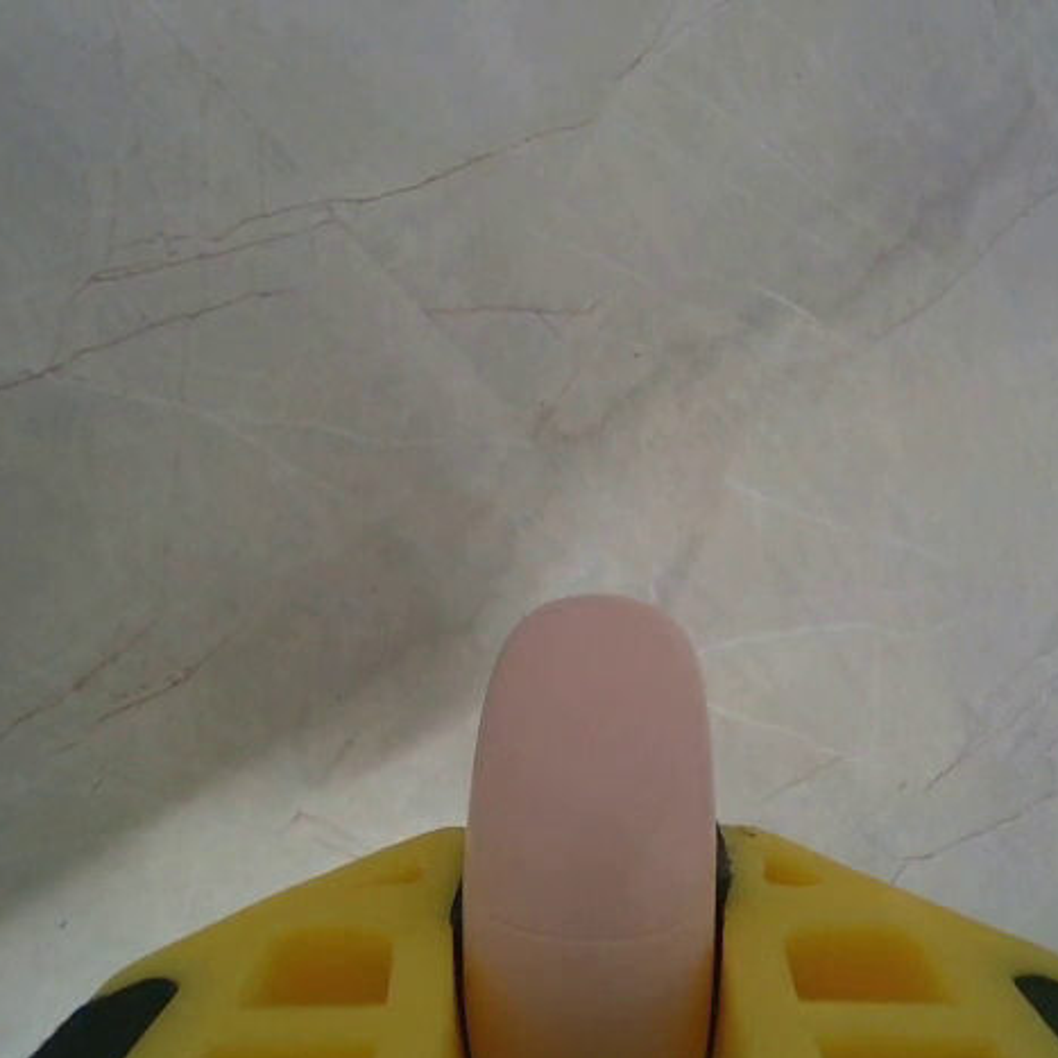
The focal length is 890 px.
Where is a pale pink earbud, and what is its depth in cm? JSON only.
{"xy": [590, 816], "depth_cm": 6.5}
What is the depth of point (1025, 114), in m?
0.20
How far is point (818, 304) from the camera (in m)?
0.16
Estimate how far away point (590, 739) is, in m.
0.07
